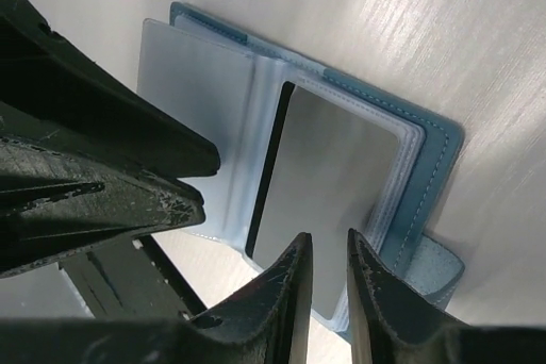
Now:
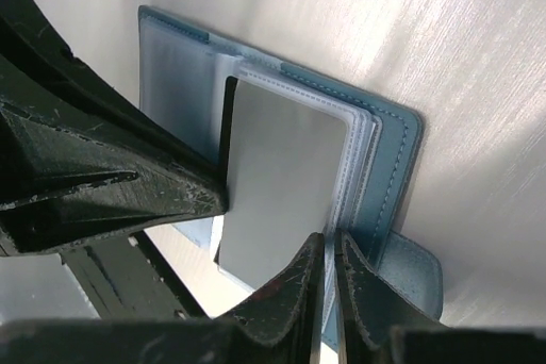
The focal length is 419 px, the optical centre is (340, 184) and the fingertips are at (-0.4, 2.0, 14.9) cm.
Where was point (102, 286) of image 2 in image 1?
[102, 291]
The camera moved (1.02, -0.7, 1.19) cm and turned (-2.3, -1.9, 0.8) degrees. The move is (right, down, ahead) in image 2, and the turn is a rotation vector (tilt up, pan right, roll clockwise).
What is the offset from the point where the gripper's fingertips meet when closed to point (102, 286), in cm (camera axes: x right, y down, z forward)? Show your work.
In image 1: (102, 291)
Lens distortion: small
With the camera's turn undone = (102, 291) rotated by (2.3, 1.9, -0.8) degrees = (124, 275)
Disparity in x = 124 − 102 = 22 px
Pixels from centre = 124 − 340 = -216 px
Depth = (focal length × move right − pixels from centre × move ahead) / disparity = (419 × 1.02 − (-216) × 1.19) / 22 = (427.38 − (-257.04)) / 22 = 684.42 / 22 = 31.1 cm
Right of the camera ≈ -17.9 cm
Down from the camera ≈ 7.7 cm
From the fingertips = (right, down, depth) − fingertips = (-17.9, 7.7, 31.1) − (-0.4, 2.0, 14.9) = (-17.5, 5.7, 16.2) cm
Between the fingers? no
